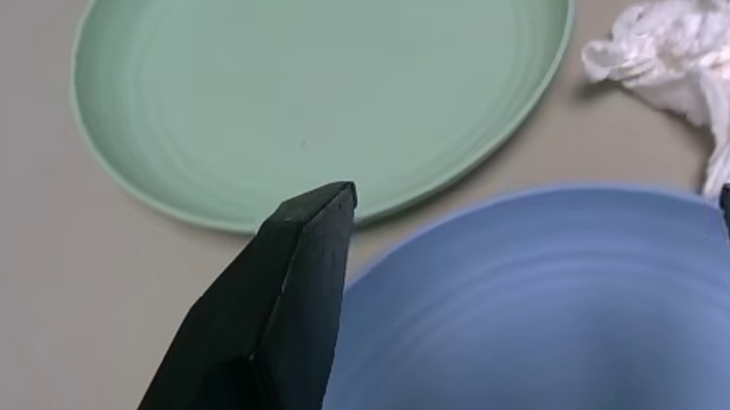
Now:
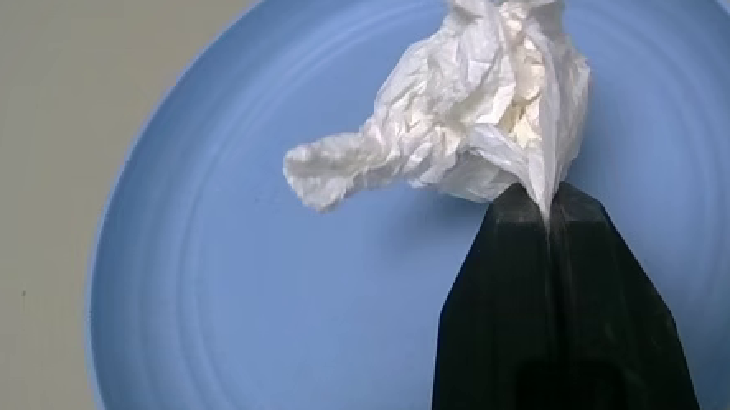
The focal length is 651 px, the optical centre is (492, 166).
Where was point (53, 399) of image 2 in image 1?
[32, 266]
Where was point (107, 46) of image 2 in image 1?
out of view
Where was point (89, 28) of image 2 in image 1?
out of view
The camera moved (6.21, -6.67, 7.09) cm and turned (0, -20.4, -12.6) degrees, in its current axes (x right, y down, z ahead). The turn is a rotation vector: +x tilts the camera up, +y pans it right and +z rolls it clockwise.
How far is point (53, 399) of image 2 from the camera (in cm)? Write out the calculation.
Same point in image 1: (32, 266)
Lens distortion: small
Without the rotation = (32, 266) rotated by (0, 20.4, 12.6) degrees = (310, 187)
Disparity in x = 310 − 53 = 257 px
Pixels from centre = 310 − 492 = -182 px
Depth = (focal length × move right − pixels from centre × move ahead) ÷ disparity = (651 × 6.21 − (-182) × 7.09) ÷ 257 = (4042.71 − (-1290.38)) ÷ 257 = 5333.09 ÷ 257 = 20.8 cm
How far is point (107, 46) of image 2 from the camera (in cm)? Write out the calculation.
Same point in image 1: out of view, so can't triangulate
Estimated depth ≈ 31.3 cm
